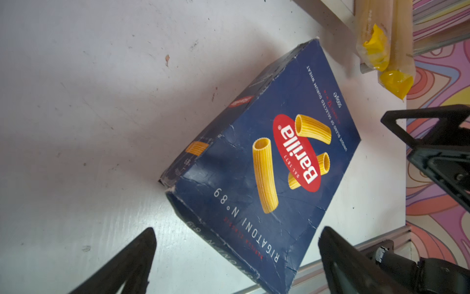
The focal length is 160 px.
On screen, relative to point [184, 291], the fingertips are higher.
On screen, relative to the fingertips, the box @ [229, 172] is higher.
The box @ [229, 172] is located 4.2 centimeters from the end effector's fingertips.
